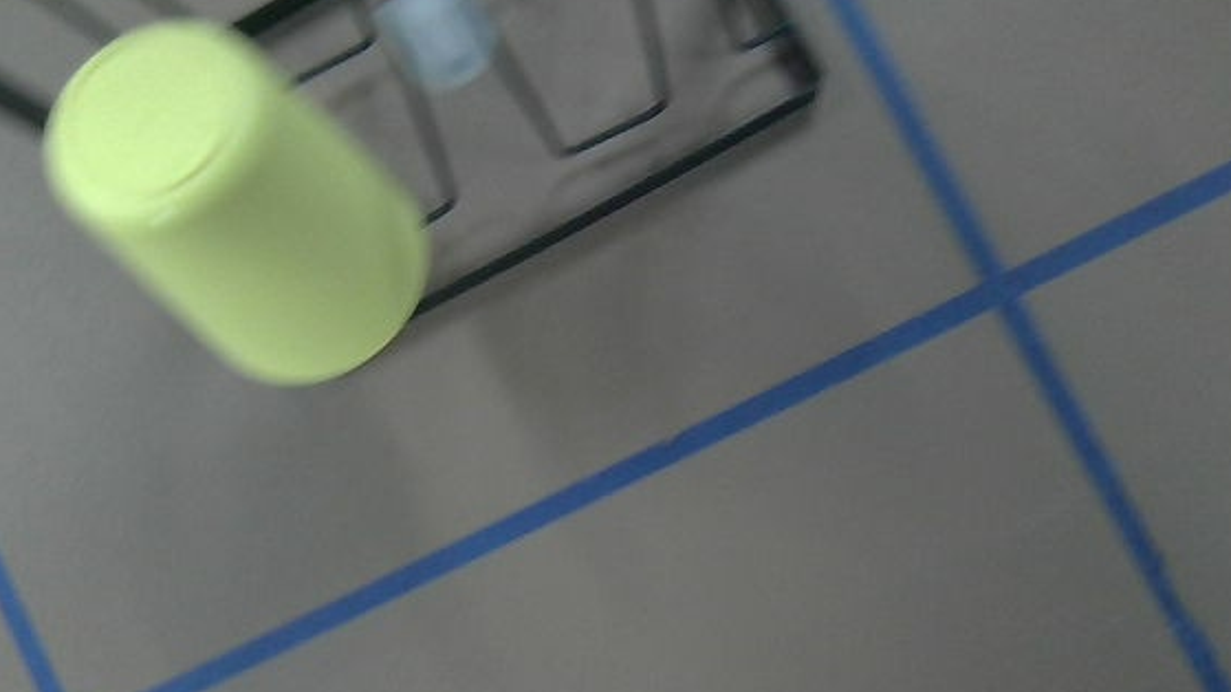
1. Before I pick it up, is the green cup wider than 3 centimeters? (Y/N)
Y
2. Quick one: depth of the green cup? In centimetres, please. Just the number.
24.6
